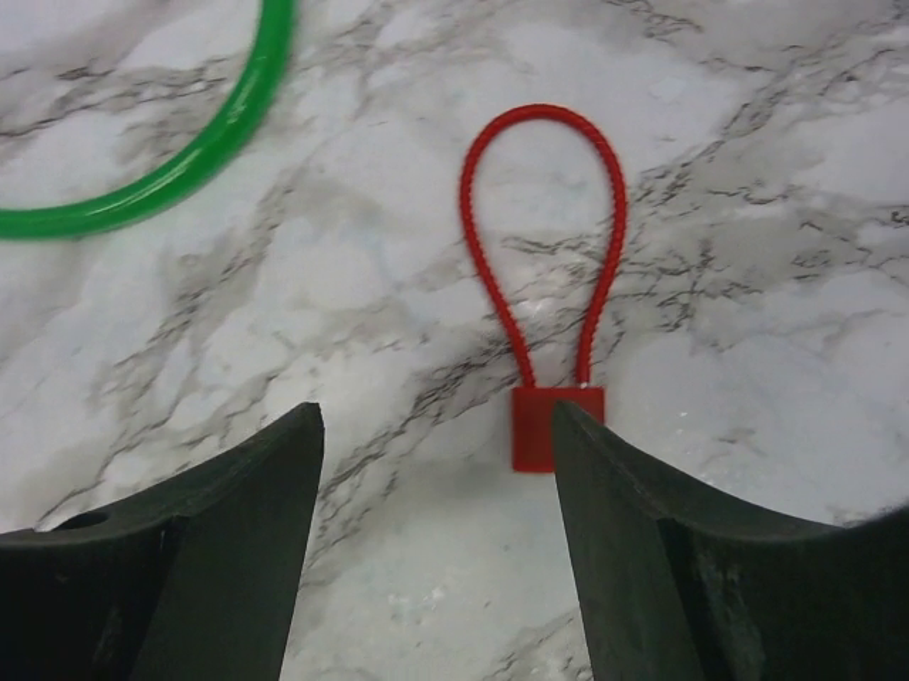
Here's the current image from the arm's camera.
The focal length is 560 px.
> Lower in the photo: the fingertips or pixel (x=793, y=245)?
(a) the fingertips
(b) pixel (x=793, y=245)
a
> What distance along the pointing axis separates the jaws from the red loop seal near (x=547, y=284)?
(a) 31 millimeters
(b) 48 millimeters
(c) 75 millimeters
c
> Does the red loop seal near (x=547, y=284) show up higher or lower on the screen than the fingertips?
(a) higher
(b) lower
a
